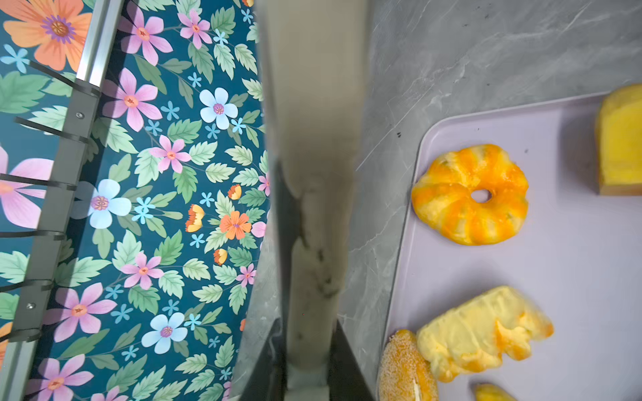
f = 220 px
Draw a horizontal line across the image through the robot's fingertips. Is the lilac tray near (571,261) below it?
No.
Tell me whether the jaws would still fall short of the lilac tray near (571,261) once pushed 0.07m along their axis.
yes
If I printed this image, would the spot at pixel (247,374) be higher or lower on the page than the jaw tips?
The spot at pixel (247,374) is lower in the image.
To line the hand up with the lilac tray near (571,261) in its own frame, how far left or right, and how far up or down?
It's 0.238m right and 0.046m down.
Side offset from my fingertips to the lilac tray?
Just about 0.238m right.
